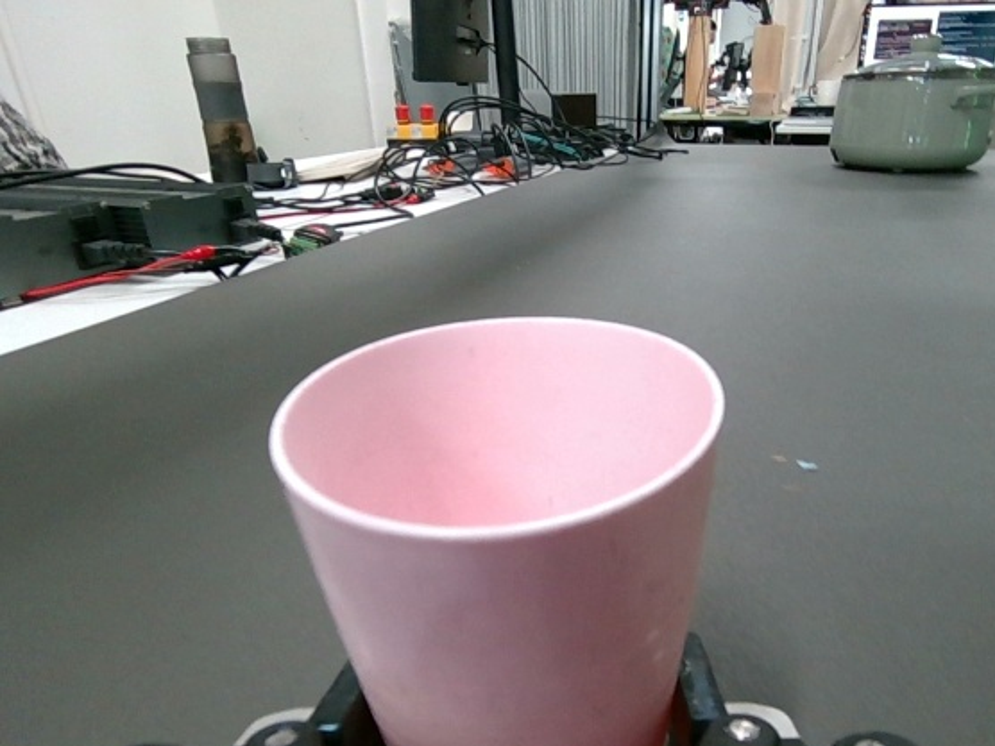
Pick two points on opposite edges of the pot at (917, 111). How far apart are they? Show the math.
Real size ≈ 22.7 cm
Edges: (840, 93), (993, 115)
Size in the image = √((993 - 840)² + (115 - 93)²) = 155 px
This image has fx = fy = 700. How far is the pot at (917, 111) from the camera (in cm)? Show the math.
Distance from the camera = focal length × real size / size in the image = 700 × 22.7 / 155 = 102.5 cm
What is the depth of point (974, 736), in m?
0.15
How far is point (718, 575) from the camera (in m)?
0.20
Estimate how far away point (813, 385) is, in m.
0.33
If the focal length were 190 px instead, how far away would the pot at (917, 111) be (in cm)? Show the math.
Distance from the camera = focal length × real size / size in the image = 190 × 22.7 / 155 = 27.8 cm
